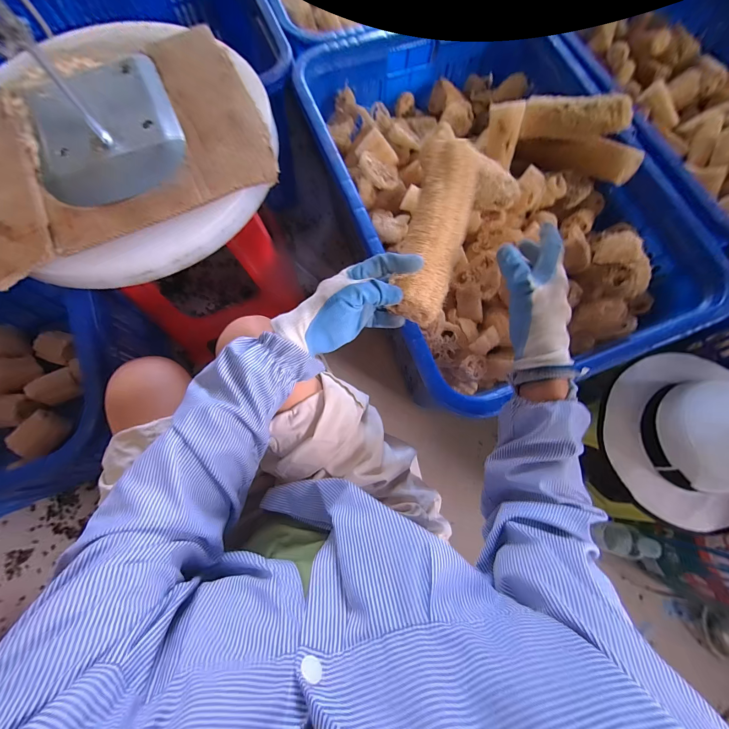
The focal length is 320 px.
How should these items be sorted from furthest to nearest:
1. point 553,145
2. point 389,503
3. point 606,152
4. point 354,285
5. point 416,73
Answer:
point 416,73 > point 553,145 > point 606,152 > point 389,503 > point 354,285

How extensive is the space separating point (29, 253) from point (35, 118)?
8.62 inches

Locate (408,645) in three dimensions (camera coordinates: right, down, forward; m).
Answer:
(0.026, 0.163, 0.184)

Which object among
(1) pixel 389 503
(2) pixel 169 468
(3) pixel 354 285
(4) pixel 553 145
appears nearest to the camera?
(2) pixel 169 468

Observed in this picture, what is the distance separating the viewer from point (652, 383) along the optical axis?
0.592 meters

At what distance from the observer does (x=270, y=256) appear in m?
0.643

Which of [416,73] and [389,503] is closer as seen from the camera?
[389,503]

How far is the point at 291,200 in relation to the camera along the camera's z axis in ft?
3.355

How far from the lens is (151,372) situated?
1.350 ft

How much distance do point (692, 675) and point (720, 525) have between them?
1.781 ft

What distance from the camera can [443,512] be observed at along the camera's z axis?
2.592ft

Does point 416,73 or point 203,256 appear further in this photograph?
point 416,73

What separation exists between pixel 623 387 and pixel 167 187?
0.832m

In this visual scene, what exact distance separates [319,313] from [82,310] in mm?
437

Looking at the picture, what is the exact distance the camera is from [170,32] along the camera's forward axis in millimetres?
512

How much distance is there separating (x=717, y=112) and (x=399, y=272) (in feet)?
3.512

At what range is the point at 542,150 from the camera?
2.319ft

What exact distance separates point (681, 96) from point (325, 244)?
1.044 m

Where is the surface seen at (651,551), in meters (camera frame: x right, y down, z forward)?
(0.554, 0.361, 0.611)

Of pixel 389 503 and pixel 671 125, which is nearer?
pixel 389 503

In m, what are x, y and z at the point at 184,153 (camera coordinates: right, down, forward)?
(-0.253, -0.298, 0.446)

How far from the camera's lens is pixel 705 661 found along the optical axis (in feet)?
2.463

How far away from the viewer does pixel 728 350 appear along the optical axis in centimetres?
69.3
